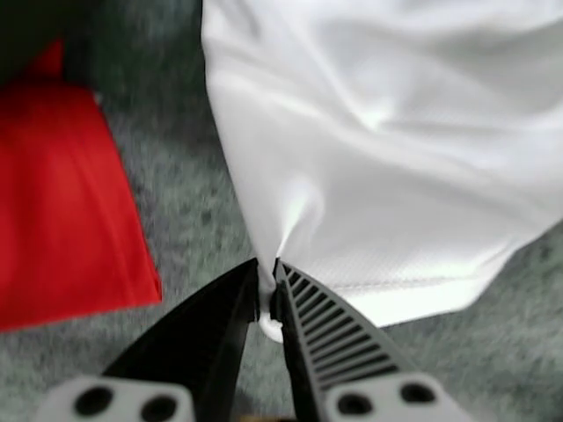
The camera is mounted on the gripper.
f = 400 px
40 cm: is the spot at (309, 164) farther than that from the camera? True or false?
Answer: false
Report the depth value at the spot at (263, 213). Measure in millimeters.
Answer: Maybe 158 mm.
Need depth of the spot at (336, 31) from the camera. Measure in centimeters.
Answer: Around 15.3 cm.
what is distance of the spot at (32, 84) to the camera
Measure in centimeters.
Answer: Roughly 15.8 cm from the viewpoint.
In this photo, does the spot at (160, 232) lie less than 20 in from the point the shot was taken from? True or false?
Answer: true
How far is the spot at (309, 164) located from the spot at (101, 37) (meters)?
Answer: They're about 0.093 m apart.
